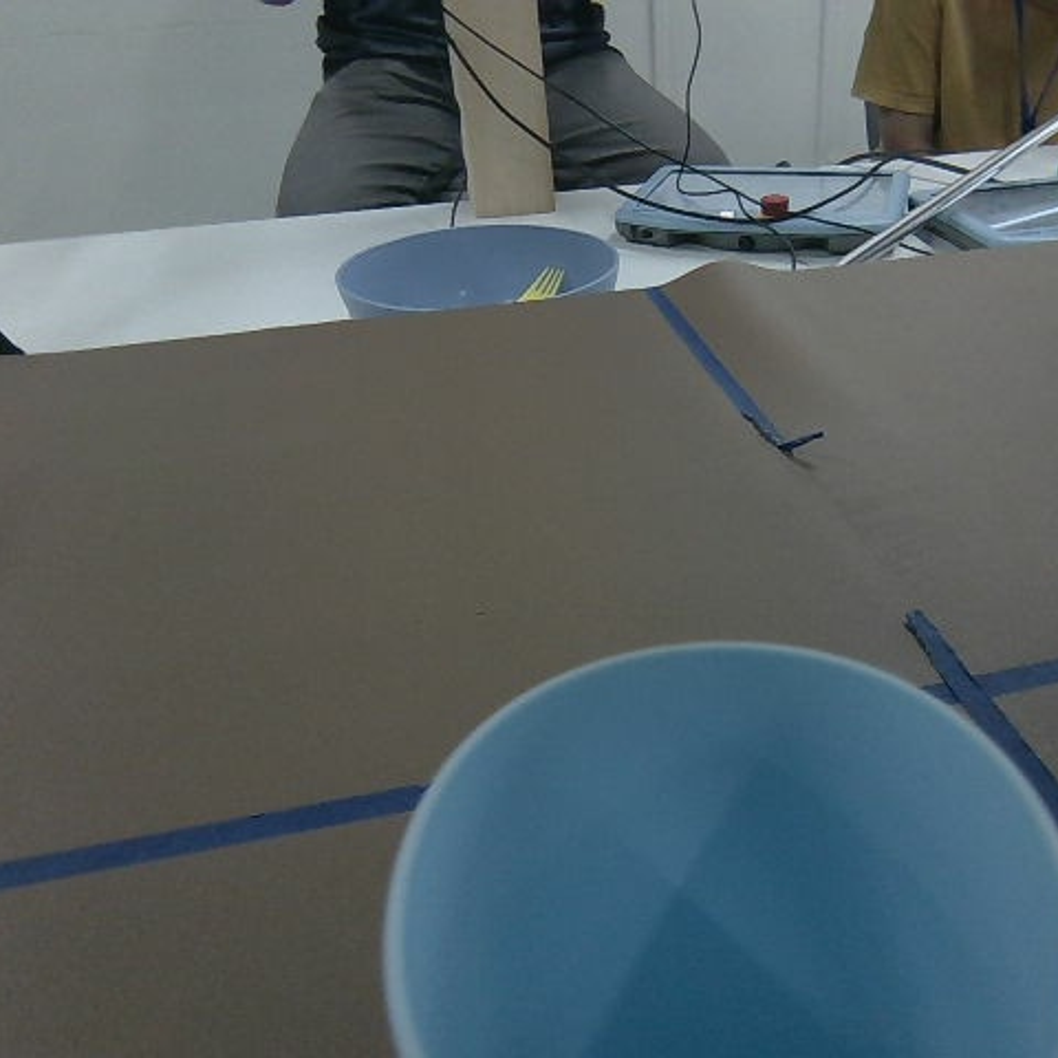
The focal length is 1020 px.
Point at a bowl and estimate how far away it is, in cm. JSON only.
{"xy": [472, 265], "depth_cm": 78.9}
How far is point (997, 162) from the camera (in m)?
1.094
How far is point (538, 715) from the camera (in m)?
0.177
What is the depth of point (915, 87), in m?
1.618
